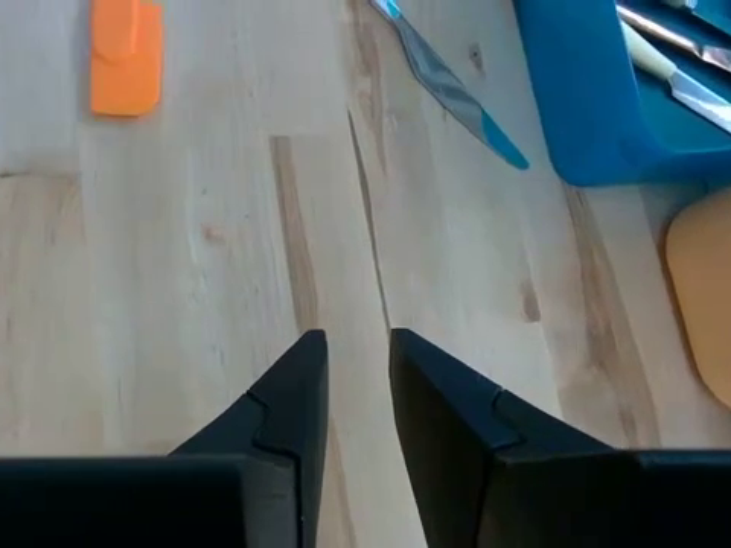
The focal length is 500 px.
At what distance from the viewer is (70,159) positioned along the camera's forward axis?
21.0cm

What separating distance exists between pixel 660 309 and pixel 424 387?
264mm

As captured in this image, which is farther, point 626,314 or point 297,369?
point 626,314

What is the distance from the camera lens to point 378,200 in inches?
10.00

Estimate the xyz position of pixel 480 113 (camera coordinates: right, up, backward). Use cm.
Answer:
(6.4, 9.0, -28.4)

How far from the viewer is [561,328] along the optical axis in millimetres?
274

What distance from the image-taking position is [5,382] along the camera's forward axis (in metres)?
0.186

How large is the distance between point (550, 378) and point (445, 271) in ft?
0.257

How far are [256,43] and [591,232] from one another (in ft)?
0.691

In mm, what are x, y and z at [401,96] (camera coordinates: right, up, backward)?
(19, 96, -270)

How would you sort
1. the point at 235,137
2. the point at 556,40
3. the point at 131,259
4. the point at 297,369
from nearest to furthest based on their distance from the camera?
the point at 297,369
the point at 131,259
the point at 235,137
the point at 556,40

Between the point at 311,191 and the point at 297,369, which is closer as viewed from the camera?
the point at 297,369

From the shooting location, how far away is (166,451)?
0.201 meters

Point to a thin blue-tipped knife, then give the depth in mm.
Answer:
[445, 84], 280 mm

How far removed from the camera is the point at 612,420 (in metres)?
0.273

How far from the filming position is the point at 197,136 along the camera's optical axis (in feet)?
0.755

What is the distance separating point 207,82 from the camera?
237 mm

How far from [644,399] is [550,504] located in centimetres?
27.0
